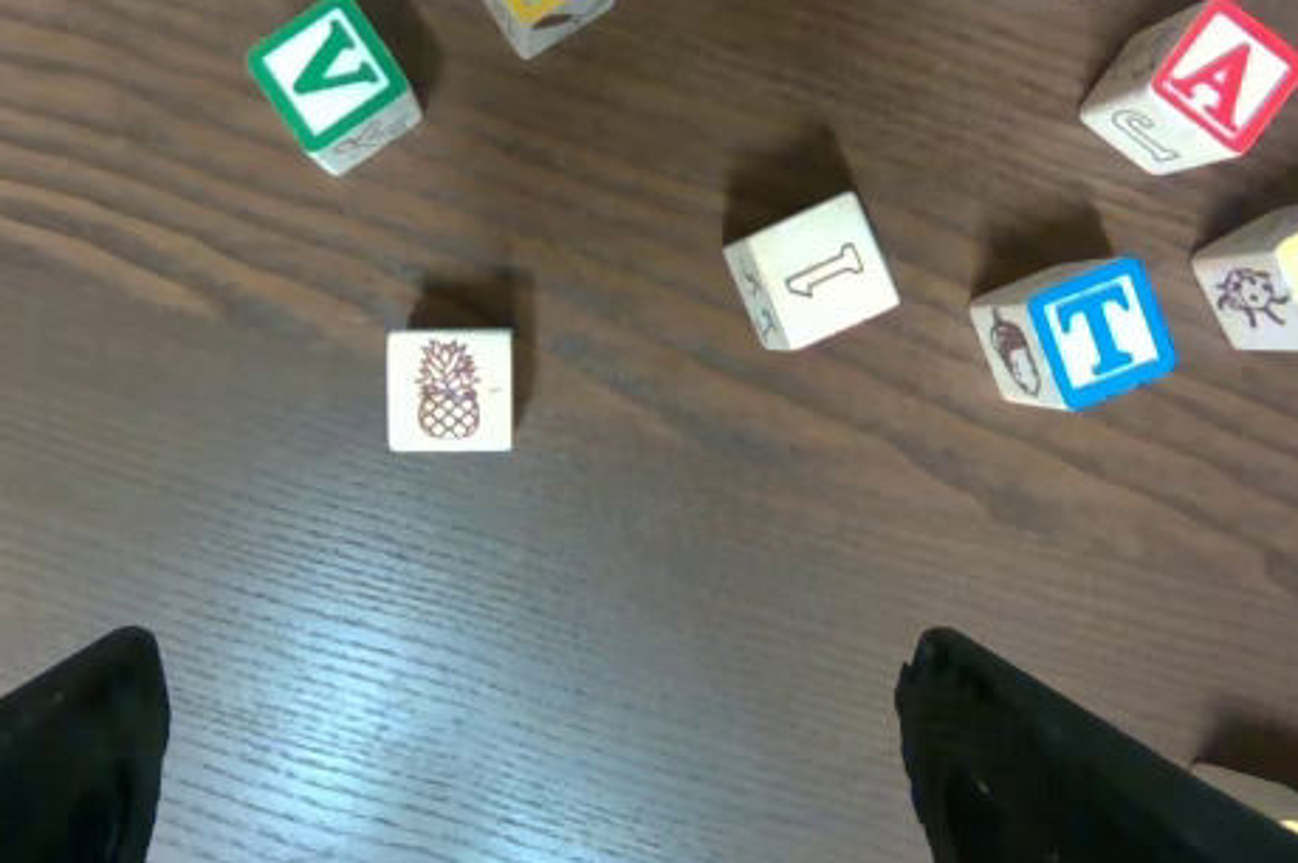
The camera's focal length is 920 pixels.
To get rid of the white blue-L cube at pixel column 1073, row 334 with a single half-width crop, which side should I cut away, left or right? right
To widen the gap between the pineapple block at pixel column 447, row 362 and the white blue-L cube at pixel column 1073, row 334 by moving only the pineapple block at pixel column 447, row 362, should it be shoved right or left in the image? left
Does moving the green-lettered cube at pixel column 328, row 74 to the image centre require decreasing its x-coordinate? no
